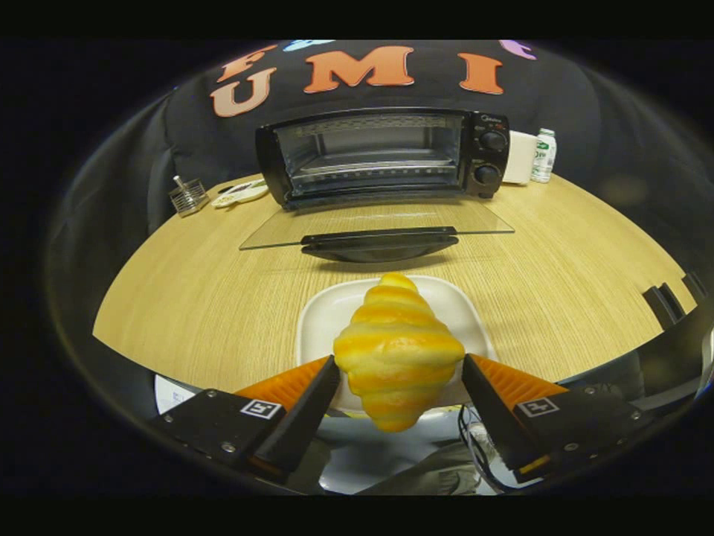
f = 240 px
Work out how far the surface at x=435, y=103 is from the camera's viewpoint.
[1] 328 millimeters [2] 577 millimeters
Answer: 2
From the camera, how far is the surface at x=509, y=110?
[1] 1959 millimeters [2] 3793 millimeters [3] 1011 millimeters [4] 522 millimeters
Answer: 4
Say the depth of the surface at x=472, y=286.
[1] 210 millimeters [2] 303 millimeters
Answer: 1
Compare the depth of the surface at x=272, y=232 and the surface at x=528, y=293; which is closer to the camera?
[1] the surface at x=272, y=232 [2] the surface at x=528, y=293
Answer: 2
From where the camera is, is the surface at x=279, y=179 the more distant one compared to the surface at x=554, y=186?
[1] No [2] Yes
Answer: 1
how far apart the surface at x=472, y=286 and the surface at x=272, y=232
[1] 491 millimeters [2] 286 millimeters
Answer: 2
What is the Euclidean distance between the surface at x=435, y=103 and the surface at x=528, y=293?
[1] 105 millimeters [2] 756 millimeters [3] 392 millimeters [4] 203 millimeters
Answer: 2
Taking depth into account, what's the distance between the surface at x=279, y=179 and the surface at x=554, y=186?
[1] 610 millimeters [2] 1141 millimeters [3] 2134 millimeters [4] 3991 millimeters
Answer: 1
